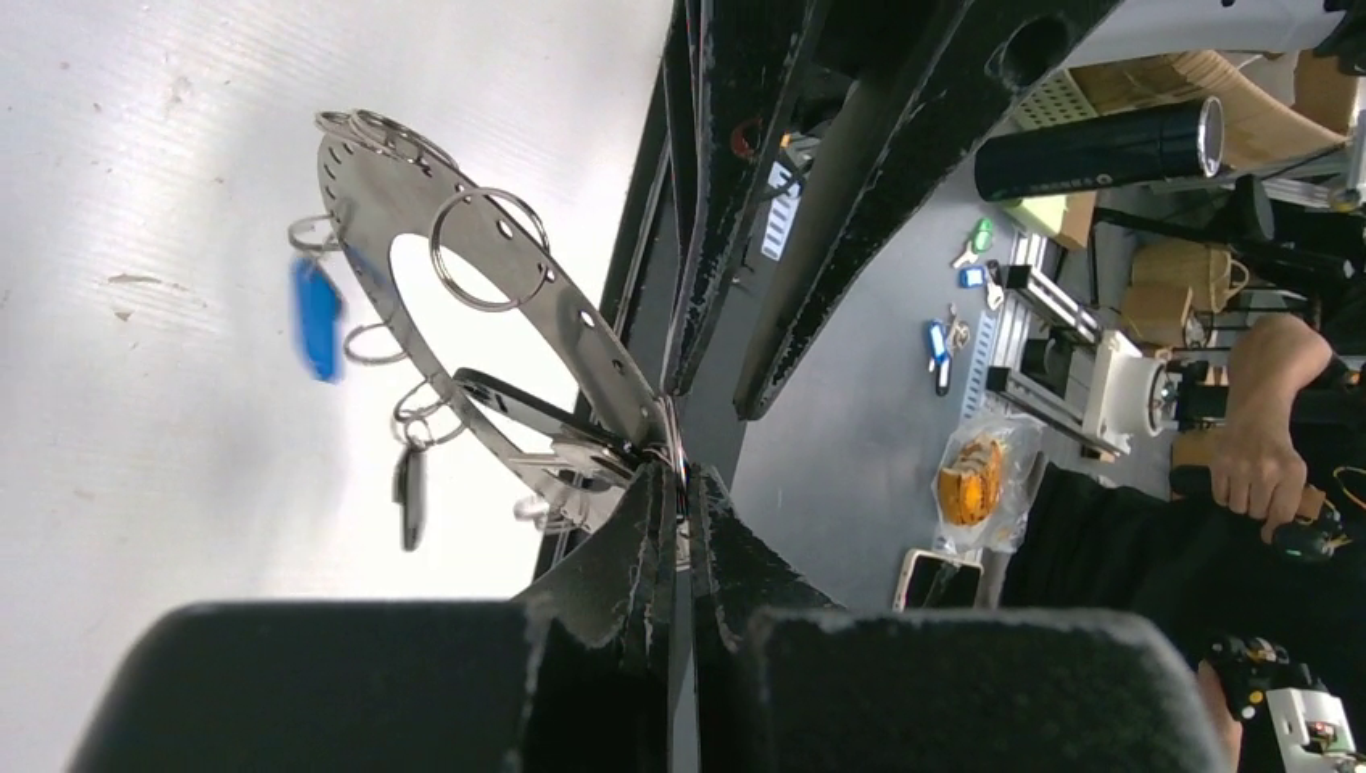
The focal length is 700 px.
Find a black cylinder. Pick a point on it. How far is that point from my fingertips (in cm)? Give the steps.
Where the fingertips would meet: at (684, 479), depth ≈ 14.9 cm
Black cylinder: at (1159, 144), depth ≈ 62.8 cm
Forward = object depth − fingertip depth = 62.8 − 14.9 = 47.9 cm
Right of the fingertips ≈ 42.7 cm
Down from the fingertips ≈ -24.5 cm
Total distance = √(forward² + right² + down²) = √(47.9² + 42.7² + (-24.5)²) = 68.7 cm
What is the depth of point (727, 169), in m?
0.11
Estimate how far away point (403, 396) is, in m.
0.38
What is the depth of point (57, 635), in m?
0.29
